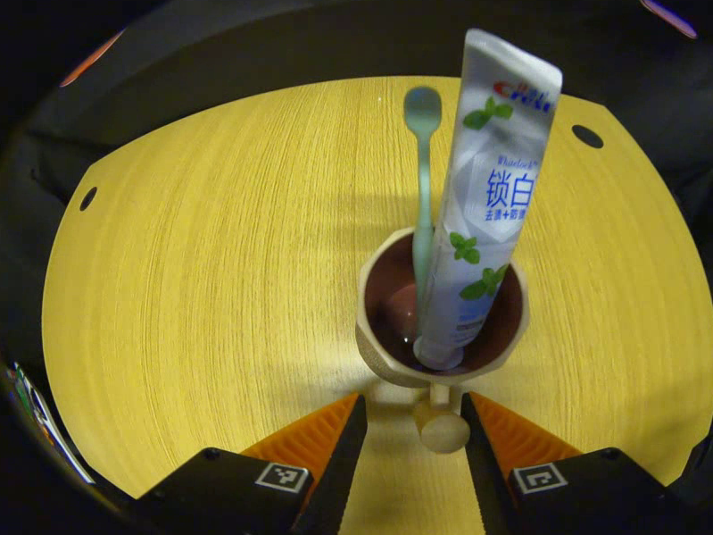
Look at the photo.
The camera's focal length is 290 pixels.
[INFO] the point at (x=243, y=278) distance to camera (mm): 227
[INFO] viewer distance to the point at (x=539, y=375) (mm): 170
[INFO] spatial distance the point at (x=244, y=414) to the point at (x=243, y=278) (mm): 126
